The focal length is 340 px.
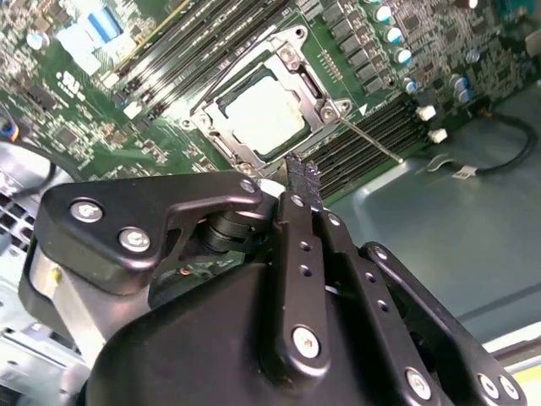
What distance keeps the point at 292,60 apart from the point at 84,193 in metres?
0.16

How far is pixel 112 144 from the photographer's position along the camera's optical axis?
0.780ft

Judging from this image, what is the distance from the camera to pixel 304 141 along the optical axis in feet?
0.77

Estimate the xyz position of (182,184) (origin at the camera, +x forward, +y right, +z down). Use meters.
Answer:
(0.096, -0.025, -0.005)

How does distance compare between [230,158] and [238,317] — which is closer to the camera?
[238,317]

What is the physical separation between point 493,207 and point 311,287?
15.5 cm

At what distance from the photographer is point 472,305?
153 mm

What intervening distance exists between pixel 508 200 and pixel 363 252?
11.7cm

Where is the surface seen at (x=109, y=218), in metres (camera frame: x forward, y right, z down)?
(0.073, -0.035, 0.004)

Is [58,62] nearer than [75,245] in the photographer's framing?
No

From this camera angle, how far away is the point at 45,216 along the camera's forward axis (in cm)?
6.8

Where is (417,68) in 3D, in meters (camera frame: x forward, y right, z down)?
(0.215, 0.095, -0.085)

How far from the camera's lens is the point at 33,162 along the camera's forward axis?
25.7 cm

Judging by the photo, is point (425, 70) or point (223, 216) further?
point (425, 70)

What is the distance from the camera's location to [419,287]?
0.11 metres

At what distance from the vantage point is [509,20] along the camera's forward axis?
0.654 ft

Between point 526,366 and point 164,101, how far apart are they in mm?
233

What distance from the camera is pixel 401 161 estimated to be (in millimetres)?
250

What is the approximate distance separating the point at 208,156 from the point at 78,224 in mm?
181

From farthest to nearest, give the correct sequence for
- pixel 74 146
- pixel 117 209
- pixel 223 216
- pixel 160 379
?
pixel 74 146 → pixel 223 216 → pixel 117 209 → pixel 160 379

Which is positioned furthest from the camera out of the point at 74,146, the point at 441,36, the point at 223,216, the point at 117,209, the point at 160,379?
the point at 74,146

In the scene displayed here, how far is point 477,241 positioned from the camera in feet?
0.57
